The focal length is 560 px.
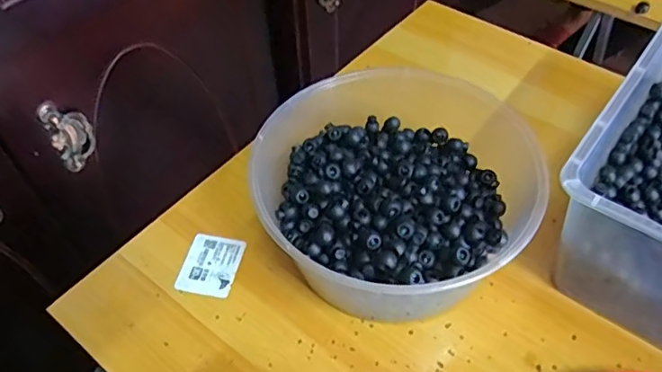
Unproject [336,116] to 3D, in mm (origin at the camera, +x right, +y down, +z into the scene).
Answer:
(5, -65, 516)

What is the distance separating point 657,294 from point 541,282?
9.3 cm

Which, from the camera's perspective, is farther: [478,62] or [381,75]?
[478,62]

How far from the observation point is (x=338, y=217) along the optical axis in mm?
452

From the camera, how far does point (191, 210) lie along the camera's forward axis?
0.532 meters

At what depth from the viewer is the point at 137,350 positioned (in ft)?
1.468

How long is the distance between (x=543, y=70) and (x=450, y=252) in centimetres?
30.8

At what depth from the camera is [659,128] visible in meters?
0.516

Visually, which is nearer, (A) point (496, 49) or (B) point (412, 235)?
(B) point (412, 235)

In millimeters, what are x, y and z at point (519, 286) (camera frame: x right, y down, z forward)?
(160, 85, 472)

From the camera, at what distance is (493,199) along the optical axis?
480mm

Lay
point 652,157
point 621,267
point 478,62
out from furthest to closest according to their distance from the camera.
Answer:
point 478,62 → point 652,157 → point 621,267

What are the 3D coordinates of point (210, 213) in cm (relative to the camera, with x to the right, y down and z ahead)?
(-11.4, 2.6, 53.1)

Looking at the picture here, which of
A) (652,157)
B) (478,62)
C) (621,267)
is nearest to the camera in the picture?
(621,267)

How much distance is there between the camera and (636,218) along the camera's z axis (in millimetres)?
349

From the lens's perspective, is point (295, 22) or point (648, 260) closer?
point (648, 260)

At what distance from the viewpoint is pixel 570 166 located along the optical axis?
0.373 metres

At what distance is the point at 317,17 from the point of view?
0.685m

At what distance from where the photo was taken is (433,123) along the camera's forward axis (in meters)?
0.528

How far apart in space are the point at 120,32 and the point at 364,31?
0.353 metres

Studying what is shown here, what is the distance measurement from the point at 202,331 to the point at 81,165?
24.9 cm

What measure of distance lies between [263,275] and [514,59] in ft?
1.293

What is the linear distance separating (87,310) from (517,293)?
0.364 meters
